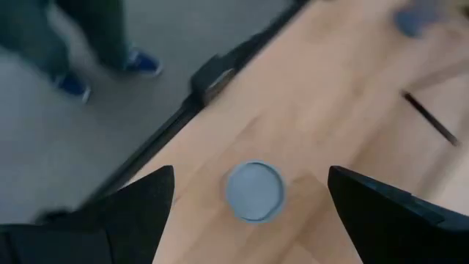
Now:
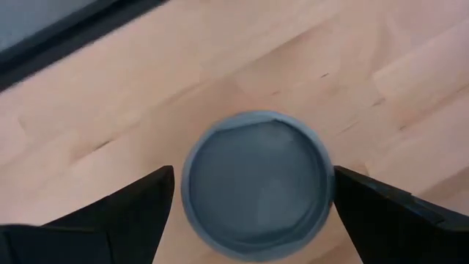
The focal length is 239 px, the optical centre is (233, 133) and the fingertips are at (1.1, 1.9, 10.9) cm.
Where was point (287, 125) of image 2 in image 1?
[259, 163]
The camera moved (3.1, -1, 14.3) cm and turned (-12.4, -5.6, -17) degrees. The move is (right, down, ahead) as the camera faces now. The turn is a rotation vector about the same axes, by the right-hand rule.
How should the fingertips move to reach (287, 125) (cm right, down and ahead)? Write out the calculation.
Match in image 1: (259, 163)
Lens distortion: small
Corrected for the turn = (259, 163) rotated by (12.4, 5.6, 17) degrees = (280, 122)
Parallax in x = 280 - 287 = -7 px, too small to triangulate
Estimated depth ~ 11.4 cm
Right of the camera = (x - centre x) * depth / focal length = (287 - 233) * 11.4 / 239 = 2.6 cm
Down from the camera = (y - centre y) * depth / focal length = (125 - 133) * 11.4 / 239 = -0.4 cm
Offset = (right, down, depth) - fingertips = (2.6, -0.4, 11.4) - (1.1, 1.9, 10.9) = (1.5, -2.3, 0.5) cm
Between the fingers? no
